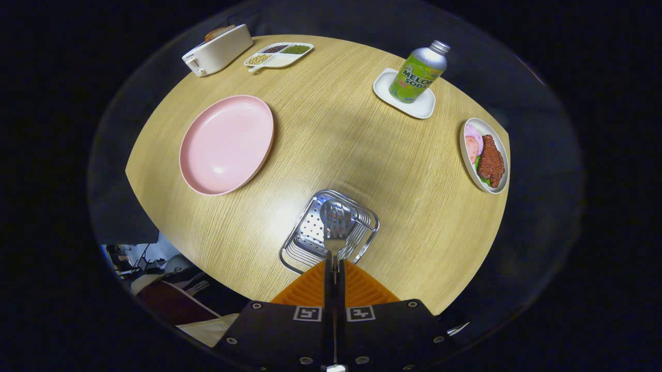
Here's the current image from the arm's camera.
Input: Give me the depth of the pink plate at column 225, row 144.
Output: 247 millimetres.
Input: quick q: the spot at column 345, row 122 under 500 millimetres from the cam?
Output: Yes.
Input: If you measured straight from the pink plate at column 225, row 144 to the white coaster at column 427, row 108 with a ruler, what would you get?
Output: 401 millimetres.
